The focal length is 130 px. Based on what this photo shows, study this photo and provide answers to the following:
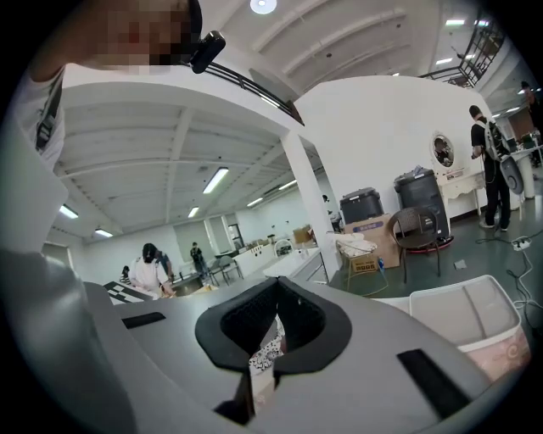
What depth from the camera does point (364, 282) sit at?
3.938 ft

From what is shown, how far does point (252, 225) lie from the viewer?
206.45 inches

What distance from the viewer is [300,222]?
5.427 meters

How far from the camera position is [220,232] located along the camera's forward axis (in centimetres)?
501.7

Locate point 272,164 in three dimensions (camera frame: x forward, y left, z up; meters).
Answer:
(3.266, 0.065, 1.395)

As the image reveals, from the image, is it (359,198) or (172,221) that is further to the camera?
(172,221)

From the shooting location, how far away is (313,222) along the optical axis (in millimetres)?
1812

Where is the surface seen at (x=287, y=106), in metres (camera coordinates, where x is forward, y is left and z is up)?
(2.484, -0.283, 2.613)

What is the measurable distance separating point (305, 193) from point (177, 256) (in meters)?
5.125

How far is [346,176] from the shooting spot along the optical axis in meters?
2.113

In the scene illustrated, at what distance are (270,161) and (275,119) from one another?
3.969 feet

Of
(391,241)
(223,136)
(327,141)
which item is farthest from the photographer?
(327,141)

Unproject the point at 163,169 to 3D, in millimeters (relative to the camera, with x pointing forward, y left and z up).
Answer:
(1756, 1968, 832)

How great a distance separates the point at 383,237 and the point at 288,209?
4.459 metres

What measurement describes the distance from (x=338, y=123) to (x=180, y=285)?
447.5 cm

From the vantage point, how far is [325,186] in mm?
4660

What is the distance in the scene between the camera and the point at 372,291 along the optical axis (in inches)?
39.86

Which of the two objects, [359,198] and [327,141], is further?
[327,141]

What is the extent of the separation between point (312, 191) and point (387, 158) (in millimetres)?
1448

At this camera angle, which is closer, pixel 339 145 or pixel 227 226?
pixel 339 145

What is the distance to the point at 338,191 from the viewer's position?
7.452 ft

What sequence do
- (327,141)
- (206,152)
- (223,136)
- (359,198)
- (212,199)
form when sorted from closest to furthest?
(359,198) < (223,136) < (206,152) < (327,141) < (212,199)

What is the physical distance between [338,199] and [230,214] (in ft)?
13.354
